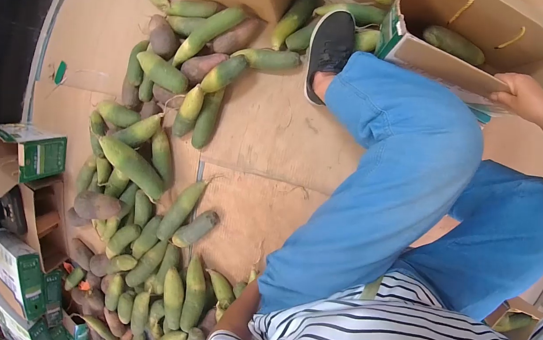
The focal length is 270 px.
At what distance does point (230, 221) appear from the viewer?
2.511 ft

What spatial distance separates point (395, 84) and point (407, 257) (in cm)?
31.7

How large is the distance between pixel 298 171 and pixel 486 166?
46.6 centimetres

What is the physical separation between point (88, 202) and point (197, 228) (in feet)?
1.16

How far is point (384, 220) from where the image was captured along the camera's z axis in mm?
273

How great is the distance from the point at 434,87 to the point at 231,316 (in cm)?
47.4

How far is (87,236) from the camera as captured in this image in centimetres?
88.7

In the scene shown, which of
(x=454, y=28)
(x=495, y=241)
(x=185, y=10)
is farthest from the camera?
(x=185, y=10)

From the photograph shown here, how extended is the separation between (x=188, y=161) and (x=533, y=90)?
2.639 ft

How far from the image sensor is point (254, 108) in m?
0.71

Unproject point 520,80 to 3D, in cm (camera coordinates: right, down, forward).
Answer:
(34.5, -13.2, 25.0)

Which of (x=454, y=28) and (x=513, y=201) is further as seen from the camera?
(x=454, y=28)

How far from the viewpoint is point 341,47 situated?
553 mm

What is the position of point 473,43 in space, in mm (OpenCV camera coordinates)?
(409, -274, 410)

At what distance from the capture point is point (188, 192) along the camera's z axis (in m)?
0.74

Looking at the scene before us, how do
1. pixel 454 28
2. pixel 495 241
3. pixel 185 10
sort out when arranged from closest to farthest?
pixel 495 241, pixel 454 28, pixel 185 10

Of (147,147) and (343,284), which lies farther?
(147,147)

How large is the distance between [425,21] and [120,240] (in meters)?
0.99

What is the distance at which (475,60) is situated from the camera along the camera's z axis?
1.387ft

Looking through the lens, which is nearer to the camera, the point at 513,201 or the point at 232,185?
the point at 513,201

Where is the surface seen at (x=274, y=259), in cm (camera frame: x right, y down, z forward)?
(0.2, 13.9, 40.9)

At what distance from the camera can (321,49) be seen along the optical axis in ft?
1.87

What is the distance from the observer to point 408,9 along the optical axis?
413 mm
